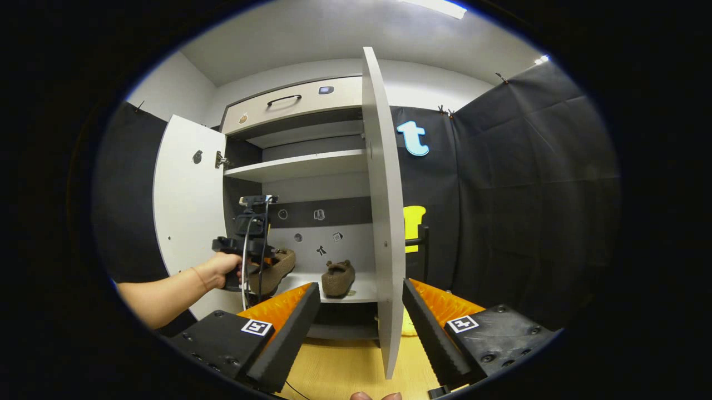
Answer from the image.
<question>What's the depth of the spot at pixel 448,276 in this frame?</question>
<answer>107.7 cm</answer>
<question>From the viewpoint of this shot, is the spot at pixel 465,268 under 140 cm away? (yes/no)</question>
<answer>yes</answer>
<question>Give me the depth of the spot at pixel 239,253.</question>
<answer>28.4 cm</answer>
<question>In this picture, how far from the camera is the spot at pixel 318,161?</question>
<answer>49.2 cm</answer>
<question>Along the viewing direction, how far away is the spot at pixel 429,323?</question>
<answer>7.1 cm</answer>
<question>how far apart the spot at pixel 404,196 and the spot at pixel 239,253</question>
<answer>96.5 cm</answer>
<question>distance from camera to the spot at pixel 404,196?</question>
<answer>107.7 cm</answer>
